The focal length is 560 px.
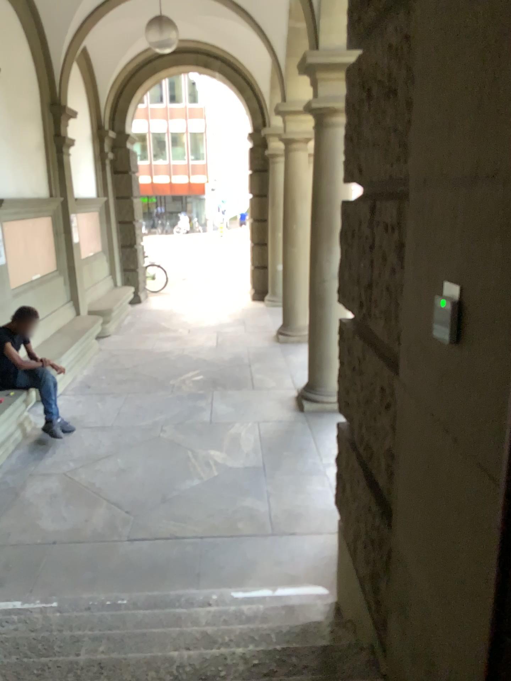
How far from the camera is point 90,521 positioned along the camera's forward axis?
3.96 m

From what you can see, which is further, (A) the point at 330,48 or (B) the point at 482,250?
(A) the point at 330,48

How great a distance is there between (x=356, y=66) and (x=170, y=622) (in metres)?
2.44

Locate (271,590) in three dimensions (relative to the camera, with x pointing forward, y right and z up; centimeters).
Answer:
(301, 9, -139)

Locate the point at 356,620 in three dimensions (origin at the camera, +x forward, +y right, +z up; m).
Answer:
(2.25, 0.41, -1.15)

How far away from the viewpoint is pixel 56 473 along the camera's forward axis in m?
4.56

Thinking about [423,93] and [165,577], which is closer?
[423,93]

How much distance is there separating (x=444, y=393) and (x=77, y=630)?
6.68 feet

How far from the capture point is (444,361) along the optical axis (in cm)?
117

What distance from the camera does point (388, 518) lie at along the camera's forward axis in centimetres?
172

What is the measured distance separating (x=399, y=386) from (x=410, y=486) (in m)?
0.27

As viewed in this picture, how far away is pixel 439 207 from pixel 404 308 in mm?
335

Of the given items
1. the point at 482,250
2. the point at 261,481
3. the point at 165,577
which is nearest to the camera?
the point at 482,250

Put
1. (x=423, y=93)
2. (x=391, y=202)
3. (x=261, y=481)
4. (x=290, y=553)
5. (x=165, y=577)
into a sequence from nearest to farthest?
(x=423, y=93)
(x=391, y=202)
(x=165, y=577)
(x=290, y=553)
(x=261, y=481)

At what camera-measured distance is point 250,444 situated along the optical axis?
498 cm

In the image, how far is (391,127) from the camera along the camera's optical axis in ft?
5.45

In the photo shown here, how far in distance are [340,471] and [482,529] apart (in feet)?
5.21

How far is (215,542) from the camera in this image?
3.72m

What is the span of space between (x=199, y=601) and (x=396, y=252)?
215 centimetres

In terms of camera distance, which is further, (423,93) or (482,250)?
(423,93)

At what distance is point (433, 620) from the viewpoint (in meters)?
1.27

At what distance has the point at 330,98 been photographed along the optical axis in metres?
2.21

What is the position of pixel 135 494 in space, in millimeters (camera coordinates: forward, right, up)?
(4285, -911, -1243)
